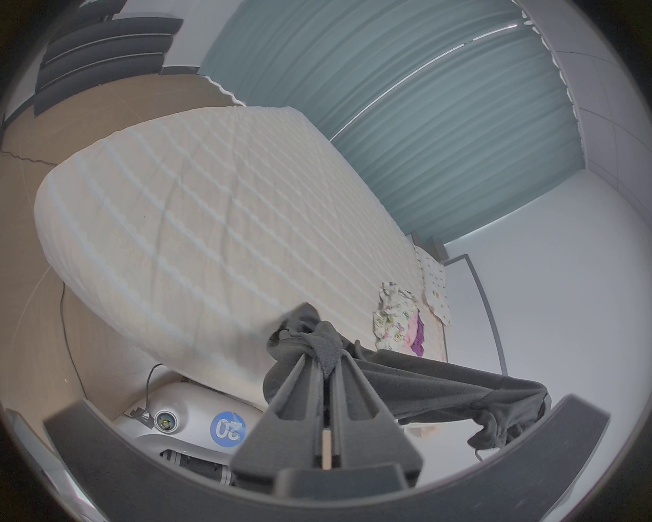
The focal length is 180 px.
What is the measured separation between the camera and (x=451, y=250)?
5.704 feet

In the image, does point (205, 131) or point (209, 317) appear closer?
point (209, 317)

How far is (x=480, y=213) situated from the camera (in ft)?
4.96

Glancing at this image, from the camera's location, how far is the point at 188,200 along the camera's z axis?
30.4 cm

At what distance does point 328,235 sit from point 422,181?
1.44 m

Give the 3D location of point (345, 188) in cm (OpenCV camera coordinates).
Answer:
(11.9, -41.6, 95.9)

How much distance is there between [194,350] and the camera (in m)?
0.23

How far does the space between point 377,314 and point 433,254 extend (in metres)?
1.59

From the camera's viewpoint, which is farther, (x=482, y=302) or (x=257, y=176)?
(x=482, y=302)

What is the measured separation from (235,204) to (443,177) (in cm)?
181.0

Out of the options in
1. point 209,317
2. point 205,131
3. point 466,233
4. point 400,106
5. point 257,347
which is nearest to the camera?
point 209,317

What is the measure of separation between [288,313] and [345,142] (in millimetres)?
1602

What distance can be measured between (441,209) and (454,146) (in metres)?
0.66

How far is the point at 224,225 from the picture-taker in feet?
1.15

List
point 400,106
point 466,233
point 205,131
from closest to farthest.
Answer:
point 205,131 → point 400,106 → point 466,233

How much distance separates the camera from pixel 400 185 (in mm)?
1580

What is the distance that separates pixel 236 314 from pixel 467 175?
6.717 feet

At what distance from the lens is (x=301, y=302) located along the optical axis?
421mm

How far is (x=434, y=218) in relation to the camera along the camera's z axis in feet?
5.67

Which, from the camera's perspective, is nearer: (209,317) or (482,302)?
(209,317)

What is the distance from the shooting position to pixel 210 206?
338 millimetres

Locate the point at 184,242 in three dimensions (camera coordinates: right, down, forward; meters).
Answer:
(-0.261, -0.035, 0.274)

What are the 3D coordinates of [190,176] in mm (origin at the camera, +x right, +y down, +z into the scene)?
(-310, -195, 321)
